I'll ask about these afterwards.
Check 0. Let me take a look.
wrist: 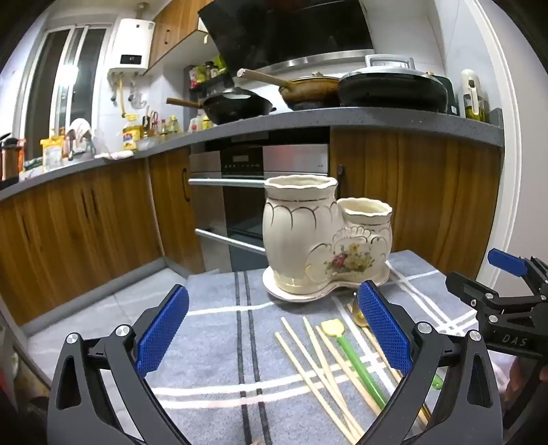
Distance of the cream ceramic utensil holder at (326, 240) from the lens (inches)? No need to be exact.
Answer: In camera coordinates, the cream ceramic utensil holder at (326, 240) has a depth of 9 inches.
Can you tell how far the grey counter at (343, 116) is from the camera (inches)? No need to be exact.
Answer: The depth of the grey counter at (343, 116) is 16 inches.
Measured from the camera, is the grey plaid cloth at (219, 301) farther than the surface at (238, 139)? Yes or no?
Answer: no
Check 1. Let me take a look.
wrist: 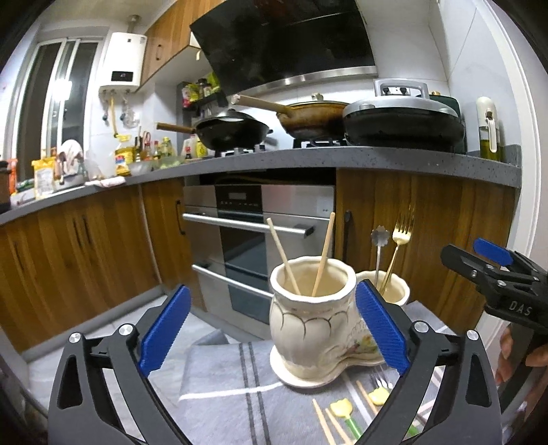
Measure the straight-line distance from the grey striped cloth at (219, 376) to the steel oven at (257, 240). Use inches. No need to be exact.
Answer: The Euclidean distance from the grey striped cloth at (219, 376) to the steel oven at (257, 240) measures 17 inches.
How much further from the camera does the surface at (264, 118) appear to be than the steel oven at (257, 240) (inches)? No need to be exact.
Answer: Subtracting the depth of the steel oven at (257, 240) from that of the surface at (264, 118) gives 19 inches.
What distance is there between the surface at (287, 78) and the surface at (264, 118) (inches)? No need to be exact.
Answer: The vector from the surface at (287, 78) to the surface at (264, 118) has a length of 11 inches.
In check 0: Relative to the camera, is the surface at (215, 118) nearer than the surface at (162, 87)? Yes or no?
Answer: yes
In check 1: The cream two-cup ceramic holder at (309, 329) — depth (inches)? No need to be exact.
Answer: The cream two-cup ceramic holder at (309, 329) sits 7 inches from the camera.
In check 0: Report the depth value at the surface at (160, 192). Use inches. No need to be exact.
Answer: The z-distance from the camera to the surface at (160, 192) is 41 inches.
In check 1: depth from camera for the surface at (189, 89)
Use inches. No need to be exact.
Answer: Seen from the camera, the surface at (189, 89) lies at a depth of 45 inches.
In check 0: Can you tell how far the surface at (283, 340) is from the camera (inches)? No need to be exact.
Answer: The range from the camera to the surface at (283, 340) is 8 inches.
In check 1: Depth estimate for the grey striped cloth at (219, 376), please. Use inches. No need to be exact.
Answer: The range from the camera to the grey striped cloth at (219, 376) is 9 inches.
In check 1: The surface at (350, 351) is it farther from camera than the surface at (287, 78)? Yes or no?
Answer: no
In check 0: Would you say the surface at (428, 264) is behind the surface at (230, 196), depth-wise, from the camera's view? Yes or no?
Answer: no
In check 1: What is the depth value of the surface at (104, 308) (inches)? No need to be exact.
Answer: The range from the camera to the surface at (104, 308) is 33 inches.
